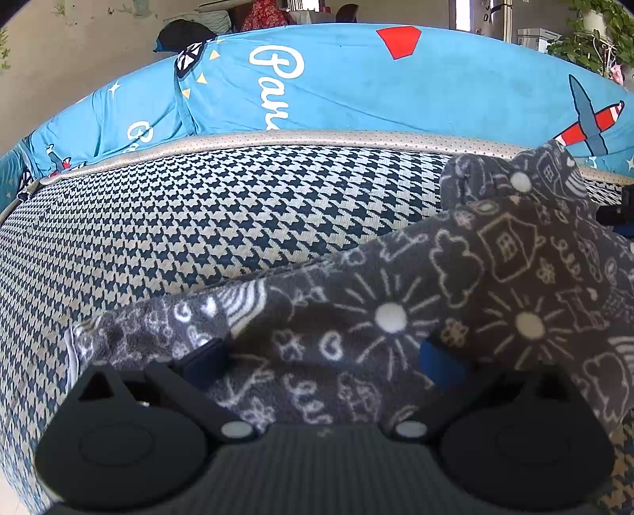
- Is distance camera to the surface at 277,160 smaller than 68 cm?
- Yes
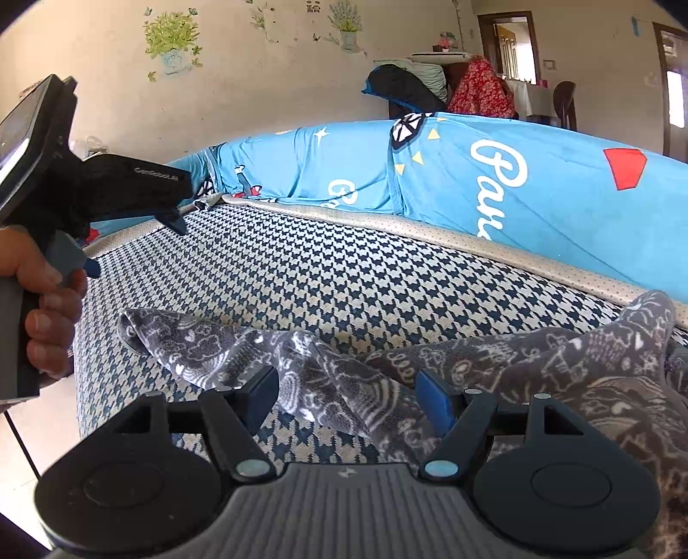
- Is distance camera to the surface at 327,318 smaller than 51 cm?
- Yes
